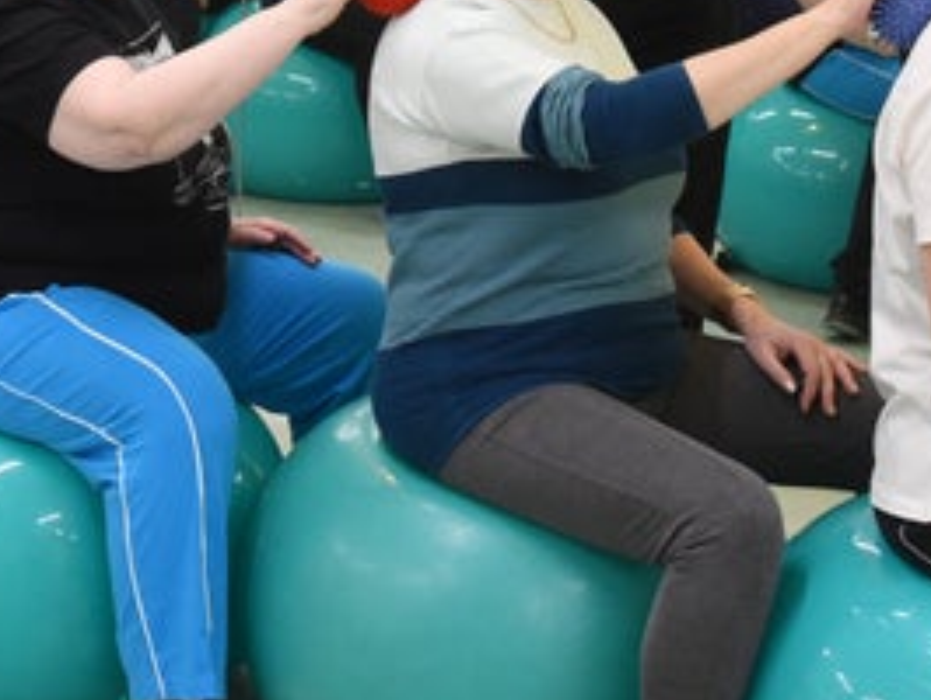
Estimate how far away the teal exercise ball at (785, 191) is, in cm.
502.7
